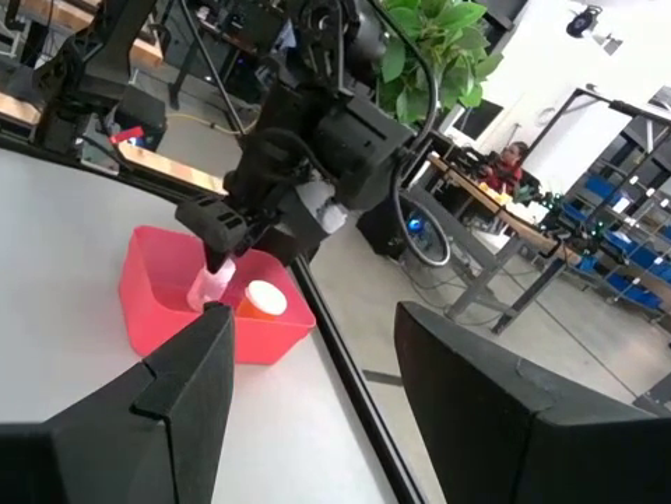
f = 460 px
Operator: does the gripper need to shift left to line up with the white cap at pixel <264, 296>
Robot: Yep.
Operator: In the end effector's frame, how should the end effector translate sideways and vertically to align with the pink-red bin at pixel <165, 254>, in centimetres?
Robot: 13.5 left, 11.8 down
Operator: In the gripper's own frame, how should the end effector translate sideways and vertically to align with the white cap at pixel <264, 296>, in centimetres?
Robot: 3.0 left, 15.3 down
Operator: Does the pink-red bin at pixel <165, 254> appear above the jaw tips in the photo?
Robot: Yep.
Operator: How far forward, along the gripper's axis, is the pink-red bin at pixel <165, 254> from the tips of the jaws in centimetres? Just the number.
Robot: 34.8
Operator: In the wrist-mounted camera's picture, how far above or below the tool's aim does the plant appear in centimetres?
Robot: 10.1 up
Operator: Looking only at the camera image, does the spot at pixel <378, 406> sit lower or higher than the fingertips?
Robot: Lower.
